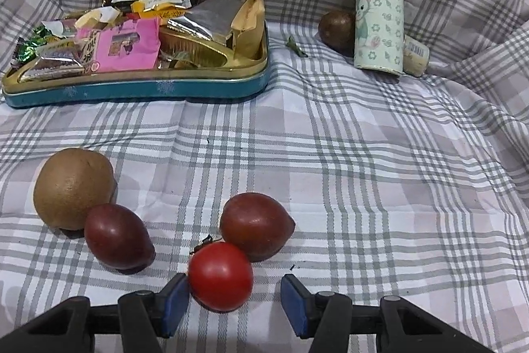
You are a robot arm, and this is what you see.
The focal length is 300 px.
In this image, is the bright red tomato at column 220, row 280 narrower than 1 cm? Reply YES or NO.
NO
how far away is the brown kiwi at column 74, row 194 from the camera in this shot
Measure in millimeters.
159 mm
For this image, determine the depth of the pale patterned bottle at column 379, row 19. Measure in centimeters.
27.6 cm
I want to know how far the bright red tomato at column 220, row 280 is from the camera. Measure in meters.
0.147 m
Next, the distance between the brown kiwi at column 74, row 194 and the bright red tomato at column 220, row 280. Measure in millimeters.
99 mm
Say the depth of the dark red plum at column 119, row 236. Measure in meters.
0.152 m
